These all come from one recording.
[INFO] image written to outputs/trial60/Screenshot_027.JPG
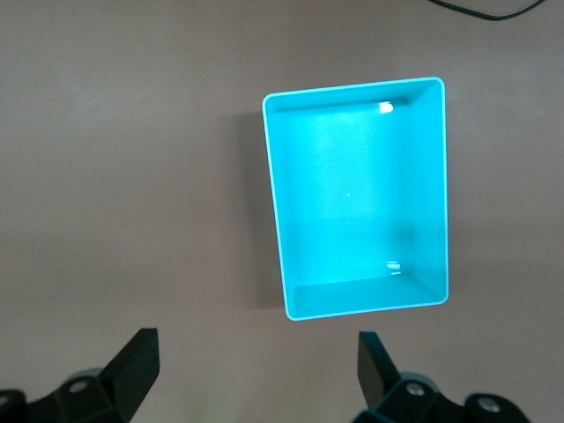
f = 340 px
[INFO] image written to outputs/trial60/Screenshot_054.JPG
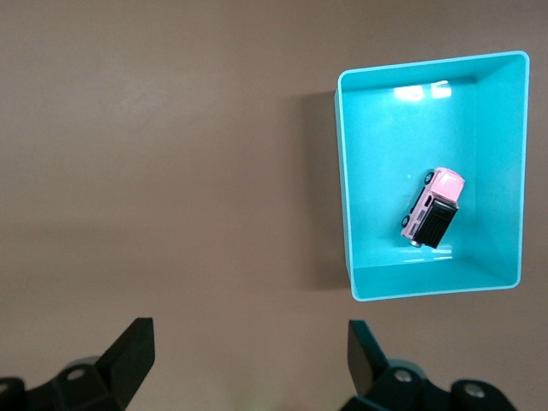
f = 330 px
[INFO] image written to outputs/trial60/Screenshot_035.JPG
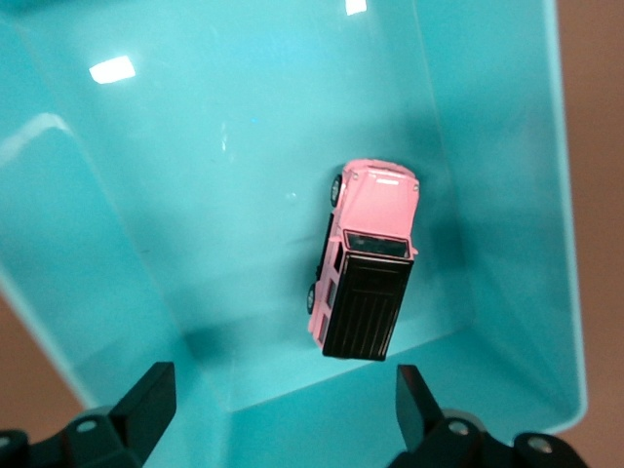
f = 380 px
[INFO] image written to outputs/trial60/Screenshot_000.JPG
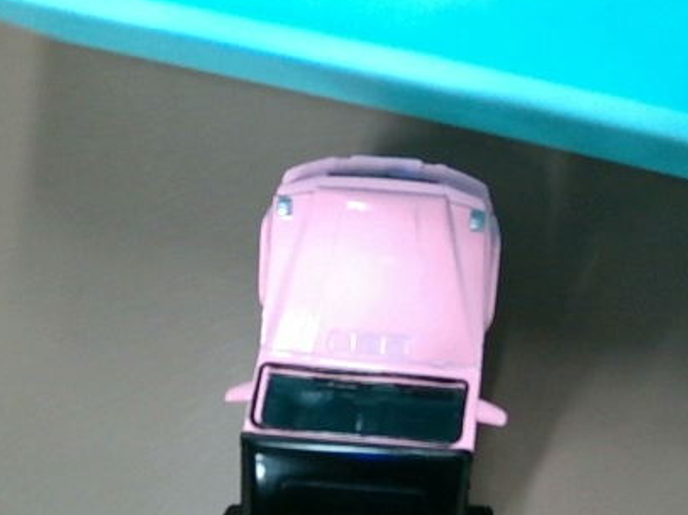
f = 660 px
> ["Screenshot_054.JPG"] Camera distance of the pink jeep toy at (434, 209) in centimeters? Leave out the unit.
50.1
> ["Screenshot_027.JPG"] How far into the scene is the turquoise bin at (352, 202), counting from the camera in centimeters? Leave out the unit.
57.1
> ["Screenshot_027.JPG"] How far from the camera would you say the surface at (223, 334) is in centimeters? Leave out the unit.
60.9
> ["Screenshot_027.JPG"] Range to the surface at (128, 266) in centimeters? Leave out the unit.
58.2
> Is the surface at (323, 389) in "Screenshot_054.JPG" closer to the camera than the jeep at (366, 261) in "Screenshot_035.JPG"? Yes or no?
No.
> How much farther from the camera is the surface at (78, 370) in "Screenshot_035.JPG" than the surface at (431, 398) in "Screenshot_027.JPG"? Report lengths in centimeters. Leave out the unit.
6.6
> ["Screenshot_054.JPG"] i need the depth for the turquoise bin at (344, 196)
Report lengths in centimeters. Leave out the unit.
45.6
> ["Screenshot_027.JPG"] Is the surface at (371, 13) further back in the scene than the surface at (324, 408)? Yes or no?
No.
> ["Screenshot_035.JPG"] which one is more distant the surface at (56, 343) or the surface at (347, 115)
surface at (347, 115)
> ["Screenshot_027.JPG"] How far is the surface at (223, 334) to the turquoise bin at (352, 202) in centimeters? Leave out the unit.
32.7
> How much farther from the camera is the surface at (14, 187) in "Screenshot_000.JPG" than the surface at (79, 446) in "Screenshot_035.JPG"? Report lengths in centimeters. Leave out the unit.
11.2
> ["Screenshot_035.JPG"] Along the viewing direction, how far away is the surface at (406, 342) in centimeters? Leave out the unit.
30.0
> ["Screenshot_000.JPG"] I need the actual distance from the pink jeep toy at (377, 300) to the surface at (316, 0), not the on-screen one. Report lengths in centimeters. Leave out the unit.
9.5
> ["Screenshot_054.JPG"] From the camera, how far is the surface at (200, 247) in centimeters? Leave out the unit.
57.5
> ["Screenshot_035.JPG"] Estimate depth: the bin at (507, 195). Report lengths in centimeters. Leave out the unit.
20.6
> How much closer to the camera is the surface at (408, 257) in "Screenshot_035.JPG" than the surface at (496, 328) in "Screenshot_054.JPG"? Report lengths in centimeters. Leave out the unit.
36.1
